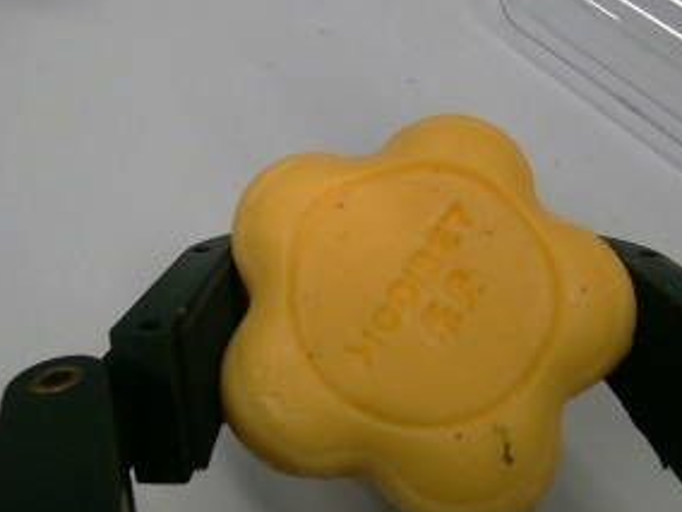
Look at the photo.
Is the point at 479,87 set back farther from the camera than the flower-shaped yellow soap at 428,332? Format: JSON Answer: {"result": true}
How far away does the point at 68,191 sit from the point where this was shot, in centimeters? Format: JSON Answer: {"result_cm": 16.3}
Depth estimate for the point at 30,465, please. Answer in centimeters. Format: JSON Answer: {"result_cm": 5.3}
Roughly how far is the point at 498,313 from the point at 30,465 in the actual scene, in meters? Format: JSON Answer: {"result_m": 0.055}
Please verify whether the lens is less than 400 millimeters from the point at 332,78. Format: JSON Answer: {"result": true}
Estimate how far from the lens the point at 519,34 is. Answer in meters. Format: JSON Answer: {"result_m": 0.173}
